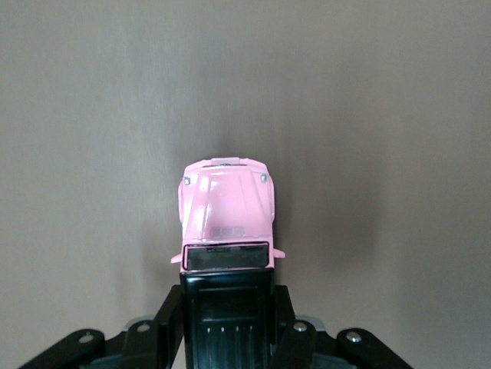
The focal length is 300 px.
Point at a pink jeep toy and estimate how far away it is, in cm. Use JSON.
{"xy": [225, 192], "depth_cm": 14.7}
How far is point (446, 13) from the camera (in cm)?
17.3
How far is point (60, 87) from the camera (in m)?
0.160
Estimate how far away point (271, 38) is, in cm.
16.7
